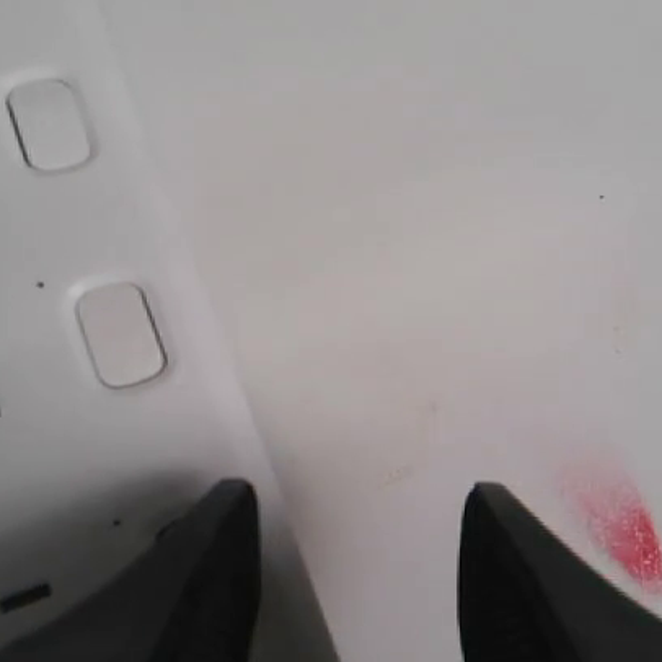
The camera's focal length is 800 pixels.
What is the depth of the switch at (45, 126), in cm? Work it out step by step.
True span ~ 1.2 cm
Opposite edges: (18, 135), (82, 115)
Apparent span = sqrt((82 - 18)**2 + (135 - 115)**2) = 67 px
Distance from the camera = focal length * true span / apparent span = 800 * 1.2 / 67 = 14.3 cm
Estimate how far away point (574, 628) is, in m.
0.08
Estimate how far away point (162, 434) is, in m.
0.13
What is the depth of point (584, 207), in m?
0.19
